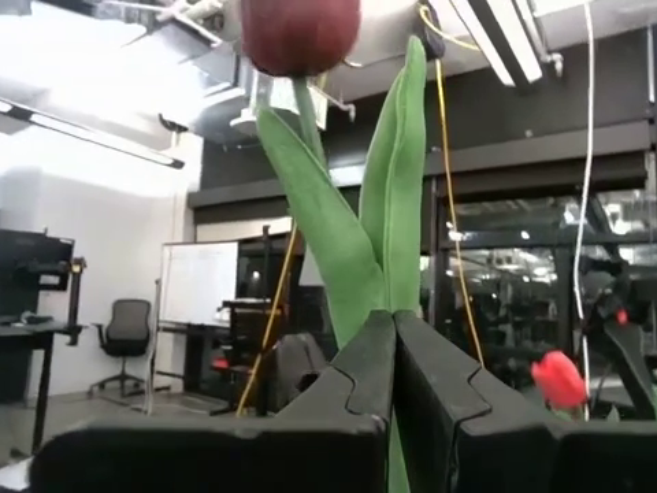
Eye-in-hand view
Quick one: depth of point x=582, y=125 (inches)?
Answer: Approximately 121.4 in
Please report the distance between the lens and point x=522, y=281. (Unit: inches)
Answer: Approximately 133.5 in
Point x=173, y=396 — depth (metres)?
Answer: Approximately 4.811 m
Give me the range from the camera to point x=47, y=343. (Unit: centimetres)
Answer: Approximately 280.4 cm
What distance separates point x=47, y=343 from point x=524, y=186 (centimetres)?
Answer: Approximately 345.0 cm
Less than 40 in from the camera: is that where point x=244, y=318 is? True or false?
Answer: False
